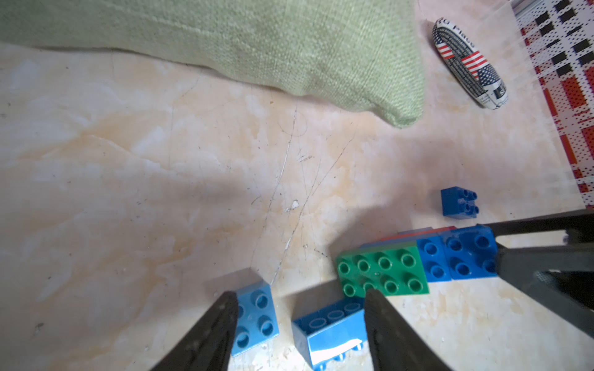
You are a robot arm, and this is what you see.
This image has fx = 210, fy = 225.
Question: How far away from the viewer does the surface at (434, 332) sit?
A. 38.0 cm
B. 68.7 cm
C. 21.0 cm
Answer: C

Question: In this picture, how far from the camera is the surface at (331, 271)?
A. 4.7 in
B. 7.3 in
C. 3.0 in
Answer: B

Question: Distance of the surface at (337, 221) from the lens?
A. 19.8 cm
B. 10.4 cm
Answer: A

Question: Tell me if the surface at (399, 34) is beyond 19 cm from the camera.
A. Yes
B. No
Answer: B

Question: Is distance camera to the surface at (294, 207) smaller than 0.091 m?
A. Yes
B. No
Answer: B

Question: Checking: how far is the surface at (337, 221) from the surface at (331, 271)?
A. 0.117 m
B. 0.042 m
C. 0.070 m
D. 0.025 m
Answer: B

